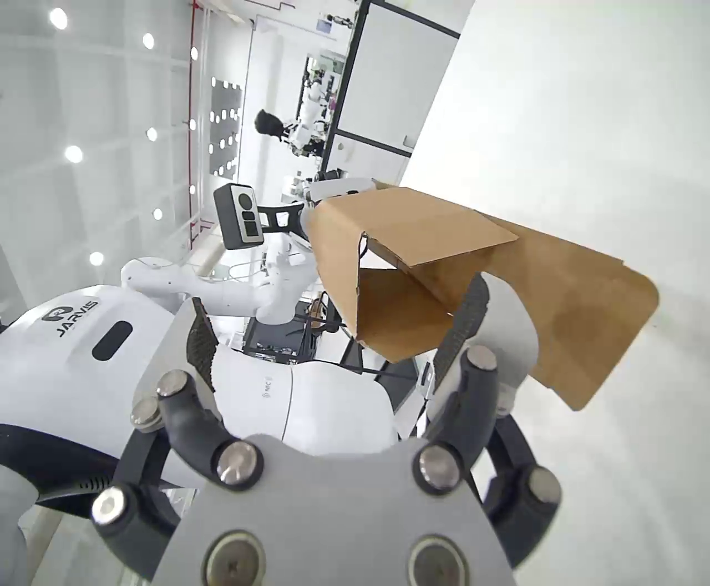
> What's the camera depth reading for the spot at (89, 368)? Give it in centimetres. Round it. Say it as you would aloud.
Thirty-one centimetres.
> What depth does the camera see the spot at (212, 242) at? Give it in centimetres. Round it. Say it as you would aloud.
Seven hundred seven centimetres.
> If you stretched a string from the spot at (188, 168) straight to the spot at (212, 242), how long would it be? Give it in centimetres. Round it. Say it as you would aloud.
One hundred ninety-six centimetres.
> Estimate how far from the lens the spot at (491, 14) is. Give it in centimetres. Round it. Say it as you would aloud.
Forty-five centimetres.
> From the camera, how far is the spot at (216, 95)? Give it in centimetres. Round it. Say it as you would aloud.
Six hundred fifteen centimetres.
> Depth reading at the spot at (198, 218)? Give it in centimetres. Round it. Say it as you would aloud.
Seven hundred sixteen centimetres.
